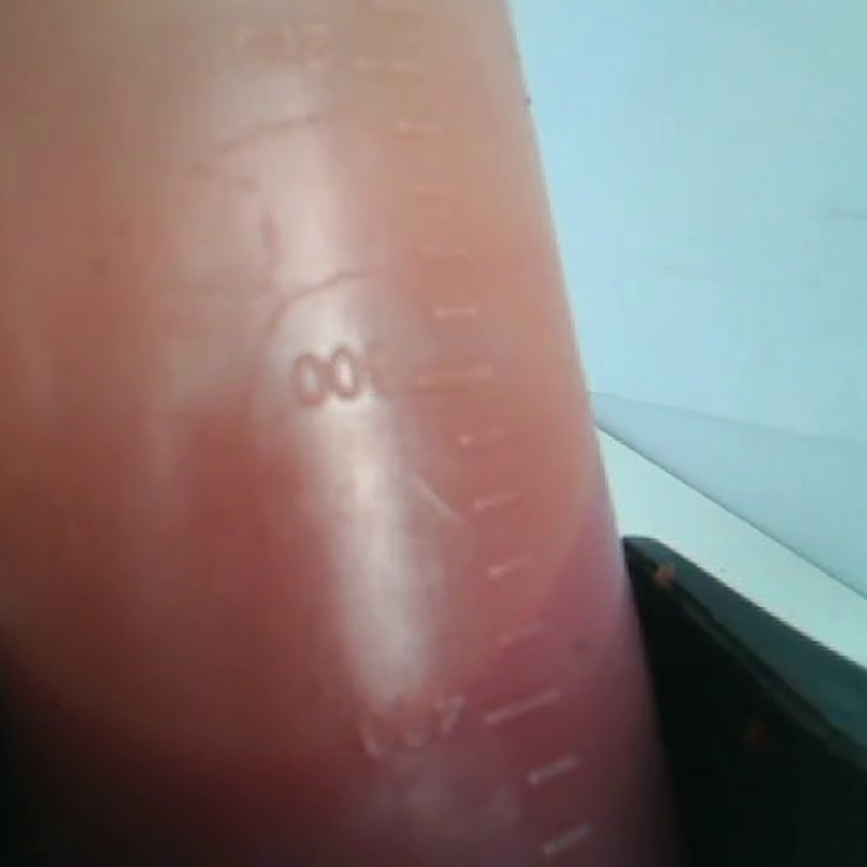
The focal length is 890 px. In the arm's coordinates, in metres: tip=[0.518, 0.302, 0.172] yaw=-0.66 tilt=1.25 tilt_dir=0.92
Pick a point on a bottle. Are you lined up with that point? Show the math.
Bottle: at (280, 490)
Going straight down, the gripper lands at: (347, 647)
Gap right in the image: about -0.005 m
Gap up in the image: about -0.018 m, after correcting for the viewing angle (in raw pixels, the point is above the landing spot)
Image right, in the arm's axes = (cos(yaw), sin(yaw)) = (cos(-0.66), sin(-0.66)) = (0.790, -0.613)
Image up, in the arm's axes = (-sin(yaw), cos(yaw)) = (0.613, 0.790)
Move = gap right * image right + gap up * image up = -0.005 * (0.790, -0.613) + (-0.018) * (0.613, 0.790) = (-0.015, -0.011) m
New position = tip + move = (0.518, 0.302) + (-0.015, -0.011) = (0.503, 0.291) m
Distance to move = sqrt((-0.015)^2 + (-0.011)^2) = 0.019 m
Lined up (within 0.02 m)? 0.019 < 0.02, so yes
